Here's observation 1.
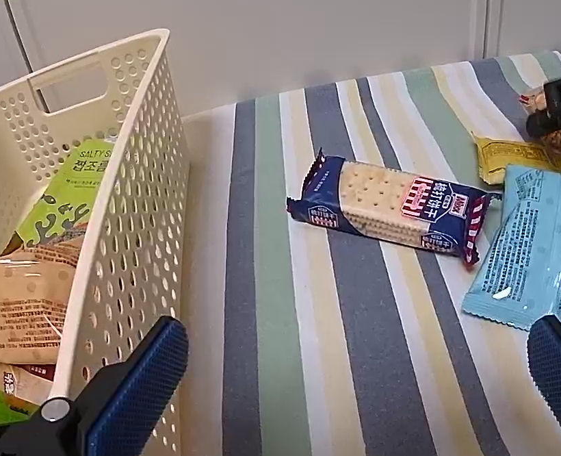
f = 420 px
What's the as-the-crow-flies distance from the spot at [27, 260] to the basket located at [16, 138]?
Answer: I get 195 mm.
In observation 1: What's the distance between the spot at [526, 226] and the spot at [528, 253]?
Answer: It comes to 16 mm.
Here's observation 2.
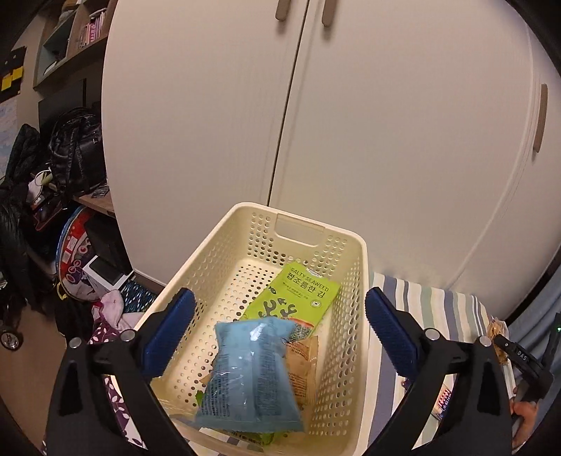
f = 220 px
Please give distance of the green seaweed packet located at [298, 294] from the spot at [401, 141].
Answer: 278 mm or so.
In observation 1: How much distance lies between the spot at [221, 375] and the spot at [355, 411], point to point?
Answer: Best guess: 68 mm.
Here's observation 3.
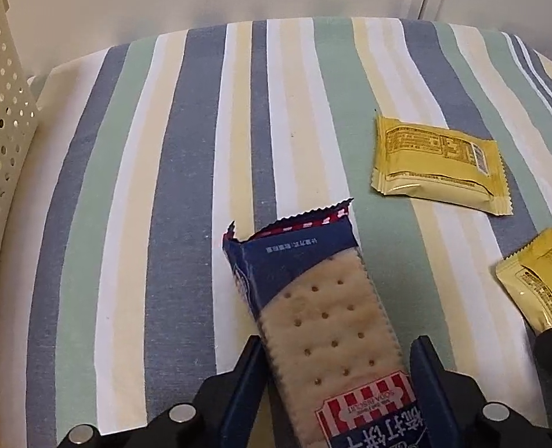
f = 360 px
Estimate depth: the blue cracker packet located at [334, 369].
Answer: It's 107 mm away.
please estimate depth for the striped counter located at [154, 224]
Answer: I'd estimate 165 mm.
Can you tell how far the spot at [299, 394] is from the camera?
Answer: Looks like 104 mm.
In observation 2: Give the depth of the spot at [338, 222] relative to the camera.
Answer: About 371 mm.
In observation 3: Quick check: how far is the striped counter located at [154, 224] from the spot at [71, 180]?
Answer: roughly 68 mm
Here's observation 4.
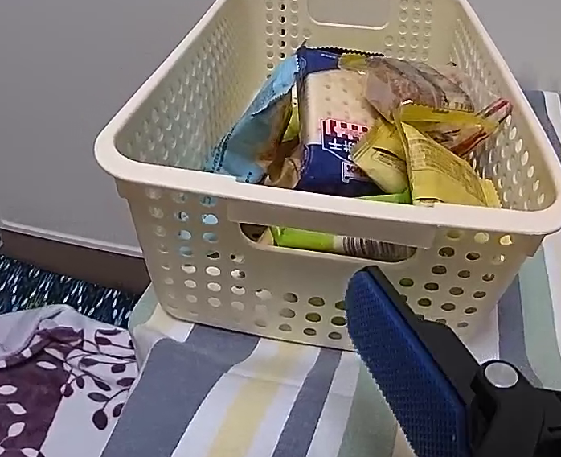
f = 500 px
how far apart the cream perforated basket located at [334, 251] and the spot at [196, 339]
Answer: About 88 mm.
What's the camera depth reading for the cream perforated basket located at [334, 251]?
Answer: The camera is 202 mm from the cream perforated basket located at [334, 251].
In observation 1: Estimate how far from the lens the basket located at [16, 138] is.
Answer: Approximately 312 mm.
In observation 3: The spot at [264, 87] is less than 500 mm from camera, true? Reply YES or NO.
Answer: YES
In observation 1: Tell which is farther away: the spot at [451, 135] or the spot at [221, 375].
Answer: The spot at [451, 135].
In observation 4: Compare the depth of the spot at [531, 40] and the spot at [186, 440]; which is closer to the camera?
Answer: The nearer one is the spot at [186, 440].
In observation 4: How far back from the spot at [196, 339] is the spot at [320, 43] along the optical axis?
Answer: About 160 mm.
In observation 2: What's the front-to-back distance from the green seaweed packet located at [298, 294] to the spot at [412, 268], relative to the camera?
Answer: Close to 82 mm.
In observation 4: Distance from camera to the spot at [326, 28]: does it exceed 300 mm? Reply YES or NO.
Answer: YES
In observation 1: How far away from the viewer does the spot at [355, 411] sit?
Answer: It's 177 mm away.
